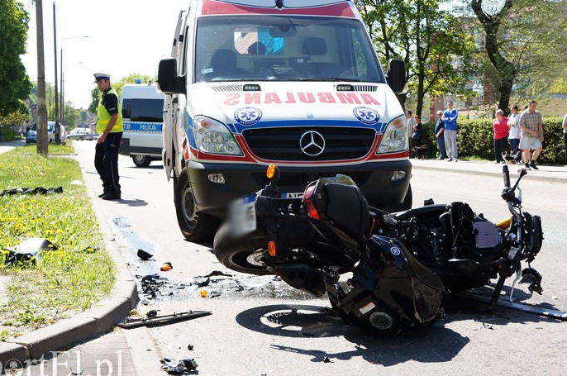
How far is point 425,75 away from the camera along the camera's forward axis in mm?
45748

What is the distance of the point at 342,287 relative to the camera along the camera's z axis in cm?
506

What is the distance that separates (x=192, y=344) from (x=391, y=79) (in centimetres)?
444

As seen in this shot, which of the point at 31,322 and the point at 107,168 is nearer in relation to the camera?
the point at 31,322

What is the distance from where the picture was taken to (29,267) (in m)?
6.73

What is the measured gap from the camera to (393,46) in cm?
4476

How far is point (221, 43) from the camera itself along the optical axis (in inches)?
328

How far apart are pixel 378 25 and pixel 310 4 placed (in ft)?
120

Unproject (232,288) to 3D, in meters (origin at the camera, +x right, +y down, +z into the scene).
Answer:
(-0.40, 0.79, 6.49)

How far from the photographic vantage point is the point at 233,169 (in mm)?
7235

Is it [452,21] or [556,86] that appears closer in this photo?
[452,21]

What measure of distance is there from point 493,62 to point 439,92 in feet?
17.8

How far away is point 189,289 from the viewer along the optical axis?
6479mm

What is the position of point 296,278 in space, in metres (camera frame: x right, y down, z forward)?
(0.08, 0.56, 5.12)

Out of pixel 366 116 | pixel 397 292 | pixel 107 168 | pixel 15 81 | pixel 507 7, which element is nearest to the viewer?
pixel 397 292

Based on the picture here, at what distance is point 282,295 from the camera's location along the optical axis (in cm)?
623

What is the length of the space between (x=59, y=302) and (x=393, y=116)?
11.9ft

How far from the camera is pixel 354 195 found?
502 cm

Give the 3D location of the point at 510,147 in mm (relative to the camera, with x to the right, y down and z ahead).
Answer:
(7117, -1270, 25758)

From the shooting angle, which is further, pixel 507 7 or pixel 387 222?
pixel 507 7

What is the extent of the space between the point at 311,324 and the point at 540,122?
55.5 feet

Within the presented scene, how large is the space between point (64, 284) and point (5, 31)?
4863 cm

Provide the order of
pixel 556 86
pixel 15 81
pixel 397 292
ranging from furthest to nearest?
pixel 556 86, pixel 15 81, pixel 397 292
